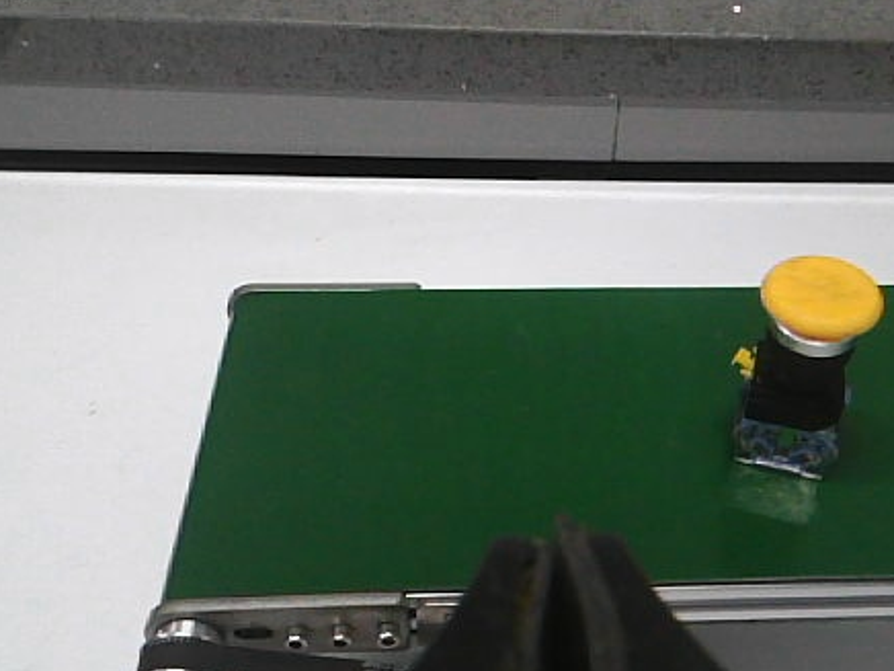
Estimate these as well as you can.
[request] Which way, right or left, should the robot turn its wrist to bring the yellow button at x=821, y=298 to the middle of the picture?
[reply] right
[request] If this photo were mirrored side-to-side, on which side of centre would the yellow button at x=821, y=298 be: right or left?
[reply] left
